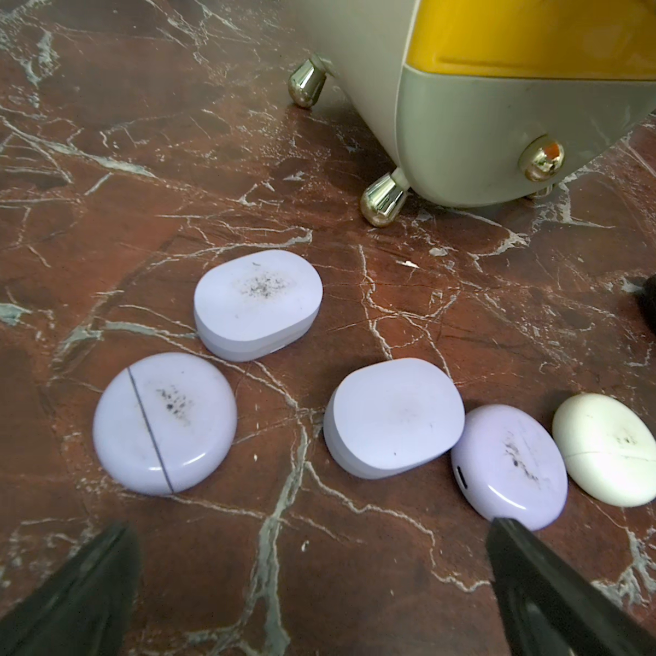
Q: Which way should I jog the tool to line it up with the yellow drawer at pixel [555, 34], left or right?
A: Right
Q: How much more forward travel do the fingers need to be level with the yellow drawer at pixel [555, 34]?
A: 5.0 inches
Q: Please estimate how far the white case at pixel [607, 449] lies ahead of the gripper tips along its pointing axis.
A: 2.5 inches
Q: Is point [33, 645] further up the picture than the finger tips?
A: Nope
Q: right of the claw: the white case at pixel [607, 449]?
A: Yep
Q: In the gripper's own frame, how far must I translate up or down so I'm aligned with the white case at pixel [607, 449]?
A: 1.4 inches down
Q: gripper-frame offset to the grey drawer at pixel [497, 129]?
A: 3.7 inches right, 3.4 inches up and 5.7 inches forward
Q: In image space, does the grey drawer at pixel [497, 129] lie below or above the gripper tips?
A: Above
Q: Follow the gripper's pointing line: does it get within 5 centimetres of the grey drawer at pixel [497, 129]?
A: Nope
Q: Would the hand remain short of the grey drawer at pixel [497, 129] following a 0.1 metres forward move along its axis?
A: Yep
